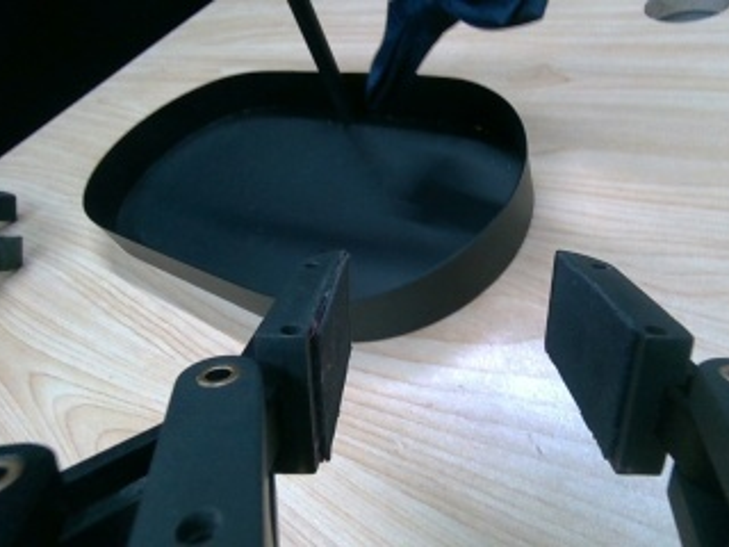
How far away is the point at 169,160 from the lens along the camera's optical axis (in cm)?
38.3

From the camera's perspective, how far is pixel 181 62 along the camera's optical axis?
526 mm

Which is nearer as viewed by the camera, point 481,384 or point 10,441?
point 481,384

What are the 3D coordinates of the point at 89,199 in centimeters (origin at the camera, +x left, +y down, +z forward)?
(17.3, -4.7, 33.0)

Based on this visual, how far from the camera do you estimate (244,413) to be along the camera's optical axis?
0.207 ft

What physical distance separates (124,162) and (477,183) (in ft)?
0.849

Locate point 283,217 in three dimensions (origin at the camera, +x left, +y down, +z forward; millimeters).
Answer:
(45, -32, 285)

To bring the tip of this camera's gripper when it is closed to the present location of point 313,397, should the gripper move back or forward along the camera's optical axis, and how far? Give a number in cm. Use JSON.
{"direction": "back", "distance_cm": 3.5}

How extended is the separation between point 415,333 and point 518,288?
0.152ft

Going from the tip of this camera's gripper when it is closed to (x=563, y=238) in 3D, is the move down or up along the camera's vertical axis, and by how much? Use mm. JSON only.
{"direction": "up", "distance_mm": 22}

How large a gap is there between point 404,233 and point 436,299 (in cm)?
5.8

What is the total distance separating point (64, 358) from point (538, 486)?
0.815 ft

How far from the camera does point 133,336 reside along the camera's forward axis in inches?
10.56

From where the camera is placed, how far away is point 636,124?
0.775ft

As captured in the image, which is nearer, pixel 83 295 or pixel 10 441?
pixel 10 441

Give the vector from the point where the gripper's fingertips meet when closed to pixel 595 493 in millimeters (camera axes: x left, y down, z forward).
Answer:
(-51, 60, 32)

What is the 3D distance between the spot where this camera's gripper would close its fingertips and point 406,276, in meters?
0.113

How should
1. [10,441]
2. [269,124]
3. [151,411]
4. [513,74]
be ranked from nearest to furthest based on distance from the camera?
[151,411], [10,441], [513,74], [269,124]

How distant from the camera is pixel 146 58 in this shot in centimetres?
57.1

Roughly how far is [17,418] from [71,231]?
15.4cm

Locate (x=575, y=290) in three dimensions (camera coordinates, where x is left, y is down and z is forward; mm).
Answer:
(-40, 3, 90)

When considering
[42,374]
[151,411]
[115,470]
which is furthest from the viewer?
[42,374]

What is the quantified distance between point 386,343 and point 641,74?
8.16 inches

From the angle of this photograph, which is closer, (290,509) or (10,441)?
(290,509)

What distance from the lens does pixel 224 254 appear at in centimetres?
28.3

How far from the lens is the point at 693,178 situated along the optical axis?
0.662ft

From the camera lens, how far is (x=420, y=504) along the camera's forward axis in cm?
16.1
